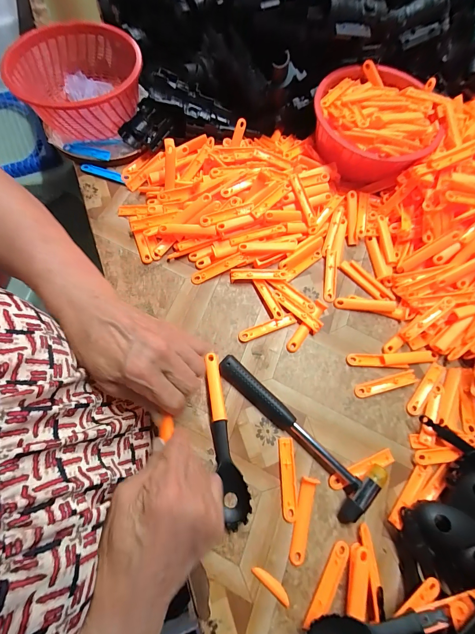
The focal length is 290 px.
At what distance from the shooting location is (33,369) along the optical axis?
0.659ft

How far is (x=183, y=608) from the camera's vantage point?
0.428m

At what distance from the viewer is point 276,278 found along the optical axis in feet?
1.260

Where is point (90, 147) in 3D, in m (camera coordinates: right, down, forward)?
(-0.221, -0.255, 0.436)

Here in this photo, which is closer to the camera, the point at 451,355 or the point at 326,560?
the point at 326,560

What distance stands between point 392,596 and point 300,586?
8.6 cm

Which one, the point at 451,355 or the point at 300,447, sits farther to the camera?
the point at 451,355

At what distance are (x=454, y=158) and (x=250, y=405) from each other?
0.414m

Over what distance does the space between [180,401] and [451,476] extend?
0.288 m

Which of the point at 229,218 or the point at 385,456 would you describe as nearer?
the point at 385,456

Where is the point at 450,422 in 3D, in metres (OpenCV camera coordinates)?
(0.244, 0.121, 0.331)

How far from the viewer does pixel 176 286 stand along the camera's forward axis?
14.85 inches

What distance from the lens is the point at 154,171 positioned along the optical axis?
0.426m

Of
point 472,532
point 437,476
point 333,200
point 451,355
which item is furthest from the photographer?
point 333,200

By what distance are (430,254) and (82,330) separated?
0.425m

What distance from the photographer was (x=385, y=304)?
1.238 ft

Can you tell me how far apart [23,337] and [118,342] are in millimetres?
64

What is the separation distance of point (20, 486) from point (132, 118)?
48.9 cm

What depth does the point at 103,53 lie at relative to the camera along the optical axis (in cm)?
46.1

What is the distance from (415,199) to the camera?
410 mm

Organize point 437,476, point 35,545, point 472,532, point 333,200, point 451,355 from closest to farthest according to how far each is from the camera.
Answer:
point 35,545 < point 472,532 < point 437,476 < point 451,355 < point 333,200

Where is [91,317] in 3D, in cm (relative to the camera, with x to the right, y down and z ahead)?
(-12.5, 0.0, 24.7)

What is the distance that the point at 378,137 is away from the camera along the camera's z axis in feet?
1.284
